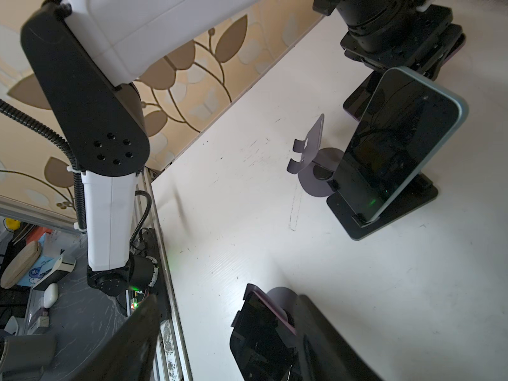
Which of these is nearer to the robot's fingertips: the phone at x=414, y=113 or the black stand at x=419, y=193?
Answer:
the phone
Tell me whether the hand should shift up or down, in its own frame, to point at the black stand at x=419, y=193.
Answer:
down
